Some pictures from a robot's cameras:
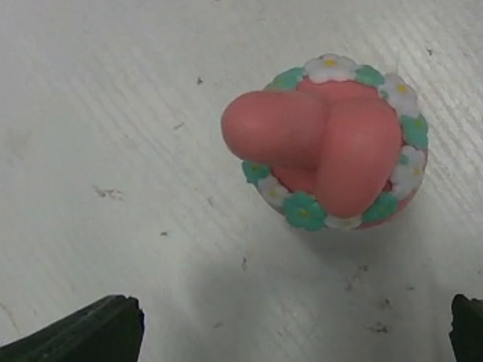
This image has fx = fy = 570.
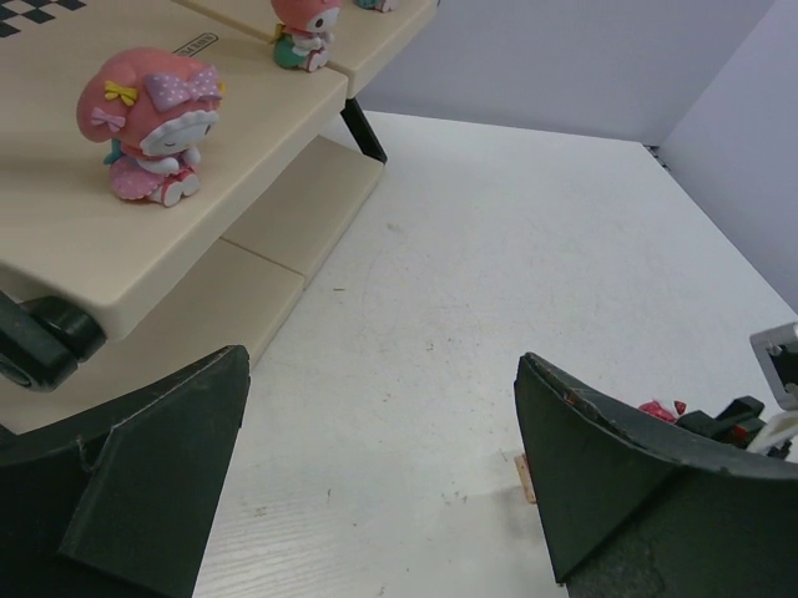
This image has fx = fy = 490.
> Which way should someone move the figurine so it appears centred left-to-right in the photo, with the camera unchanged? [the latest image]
Right
